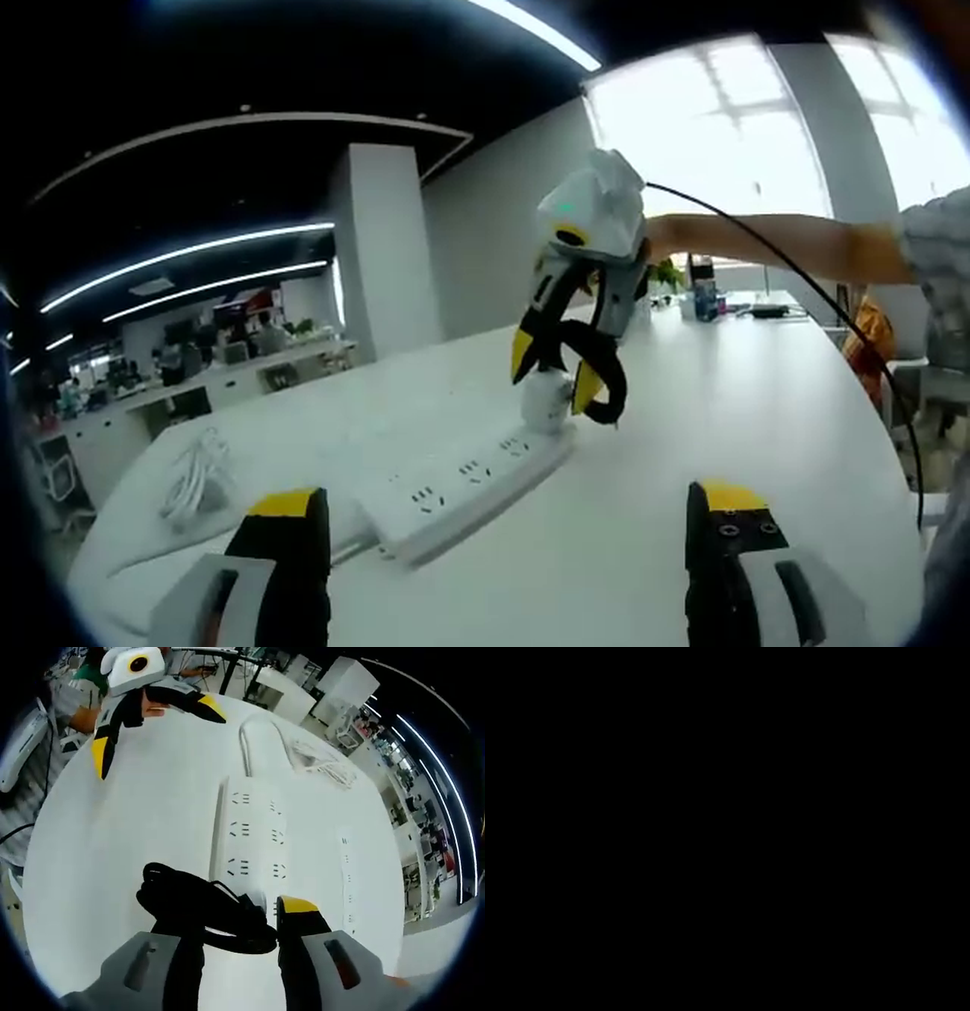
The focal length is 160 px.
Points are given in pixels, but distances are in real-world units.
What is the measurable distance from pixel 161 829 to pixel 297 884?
8.09 inches

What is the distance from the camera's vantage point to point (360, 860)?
308 millimetres

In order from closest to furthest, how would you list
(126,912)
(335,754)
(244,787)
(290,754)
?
(126,912) → (244,787) → (290,754) → (335,754)

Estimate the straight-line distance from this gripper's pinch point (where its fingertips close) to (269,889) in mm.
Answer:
47

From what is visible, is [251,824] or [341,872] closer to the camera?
[251,824]

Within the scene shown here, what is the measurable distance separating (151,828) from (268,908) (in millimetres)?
169

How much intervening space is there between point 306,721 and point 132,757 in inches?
146.44

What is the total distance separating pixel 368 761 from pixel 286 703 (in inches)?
62.10

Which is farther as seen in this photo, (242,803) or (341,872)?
(341,872)

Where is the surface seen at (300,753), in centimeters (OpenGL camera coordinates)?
(15.5, 19.7, -36.9)

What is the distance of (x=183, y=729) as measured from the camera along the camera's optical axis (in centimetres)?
27.6

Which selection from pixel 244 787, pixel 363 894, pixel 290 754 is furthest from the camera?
pixel 290 754

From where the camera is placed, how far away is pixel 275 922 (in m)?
0.158

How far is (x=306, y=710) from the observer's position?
1456 mm

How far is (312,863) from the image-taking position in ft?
0.805

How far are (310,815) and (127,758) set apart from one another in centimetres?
35.7

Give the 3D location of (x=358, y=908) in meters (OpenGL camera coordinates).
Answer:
(0.256, -0.176, -0.247)

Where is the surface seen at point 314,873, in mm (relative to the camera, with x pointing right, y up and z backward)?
(122, -75, -239)

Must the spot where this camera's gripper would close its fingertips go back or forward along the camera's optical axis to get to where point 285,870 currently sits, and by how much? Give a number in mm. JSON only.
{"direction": "forward", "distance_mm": 67}

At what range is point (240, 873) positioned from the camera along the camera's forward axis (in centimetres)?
16.8

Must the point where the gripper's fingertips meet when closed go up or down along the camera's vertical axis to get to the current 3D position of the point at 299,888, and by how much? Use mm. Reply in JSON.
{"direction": "down", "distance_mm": 34}

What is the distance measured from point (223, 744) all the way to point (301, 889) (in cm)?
30.0

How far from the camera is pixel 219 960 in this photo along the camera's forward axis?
0.140 metres

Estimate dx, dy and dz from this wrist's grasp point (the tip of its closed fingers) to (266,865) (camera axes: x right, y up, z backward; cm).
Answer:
(1.7, 1.3, -5.1)

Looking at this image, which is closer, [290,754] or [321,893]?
[321,893]

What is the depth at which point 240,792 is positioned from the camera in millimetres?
214

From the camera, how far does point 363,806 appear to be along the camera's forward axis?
0.437m
